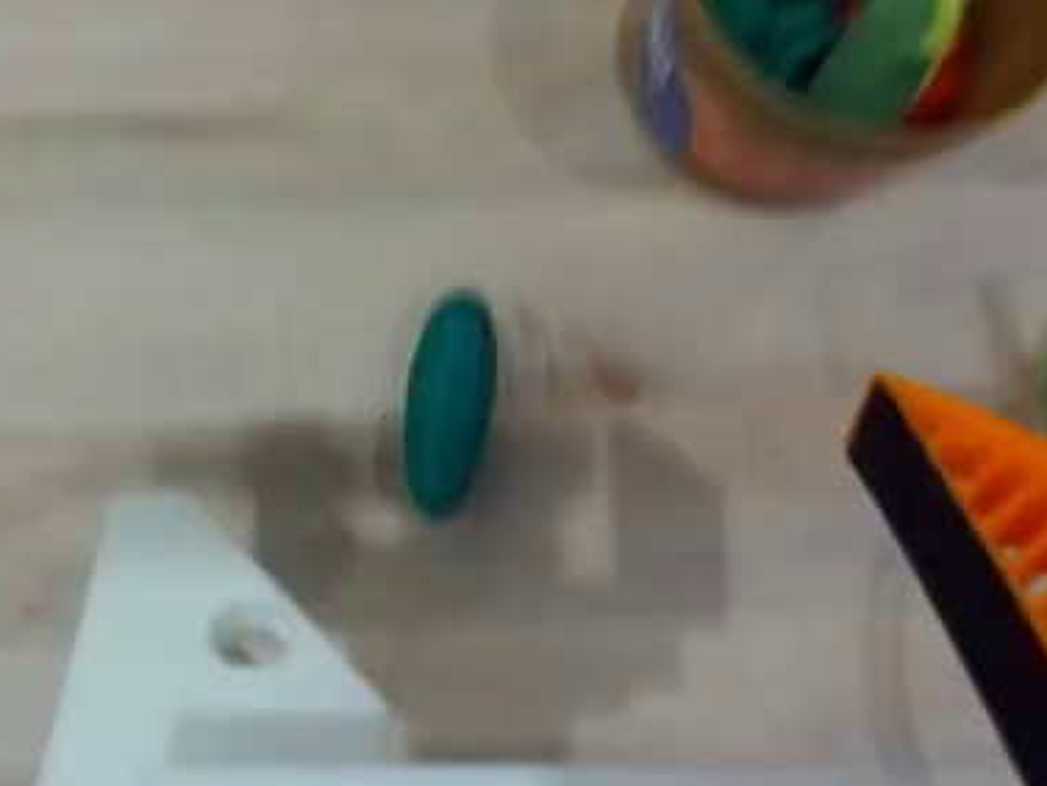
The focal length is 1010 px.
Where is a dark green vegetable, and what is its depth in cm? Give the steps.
Position in the image: (445, 406)
Endpoints: (429, 517), (467, 289)
Size in the image = √((467 − 429)² + (517 − 289)²) = 231 px
True size ≈ 8.8 cm
Distance from the camera = focal length × true size ÷ size in the image = 1010 × 8.8 ÷ 231 = 38.5 cm
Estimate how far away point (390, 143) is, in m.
0.462
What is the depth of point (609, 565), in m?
0.416
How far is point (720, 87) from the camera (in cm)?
37.5
